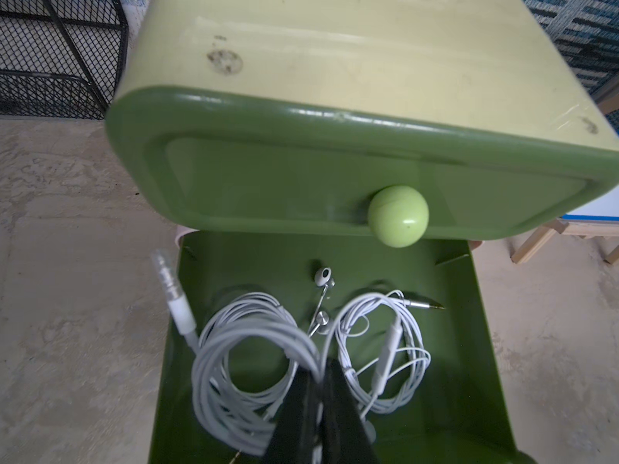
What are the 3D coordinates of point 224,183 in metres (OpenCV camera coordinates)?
(-0.030, -0.016, 0.093)

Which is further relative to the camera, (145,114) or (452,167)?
(452,167)

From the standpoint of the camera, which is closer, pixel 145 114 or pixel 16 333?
pixel 145 114

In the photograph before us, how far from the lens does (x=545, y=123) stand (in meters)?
0.089

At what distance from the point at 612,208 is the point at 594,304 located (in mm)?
145

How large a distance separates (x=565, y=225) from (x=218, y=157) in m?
0.374

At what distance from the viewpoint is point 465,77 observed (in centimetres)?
9.3

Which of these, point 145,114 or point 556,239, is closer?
point 145,114

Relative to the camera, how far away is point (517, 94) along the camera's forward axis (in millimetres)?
94

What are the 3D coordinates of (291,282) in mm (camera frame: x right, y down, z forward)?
(-13, 34, 190)

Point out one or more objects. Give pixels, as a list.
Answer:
- open green drawer (252,261)

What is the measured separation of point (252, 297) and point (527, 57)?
193 millimetres

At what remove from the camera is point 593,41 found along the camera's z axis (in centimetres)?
38.3

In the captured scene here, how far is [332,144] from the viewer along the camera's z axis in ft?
0.259

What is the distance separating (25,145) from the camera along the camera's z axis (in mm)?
294

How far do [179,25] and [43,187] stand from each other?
30.8 centimetres

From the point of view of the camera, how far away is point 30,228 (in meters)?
0.258

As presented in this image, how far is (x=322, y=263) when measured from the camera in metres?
0.199
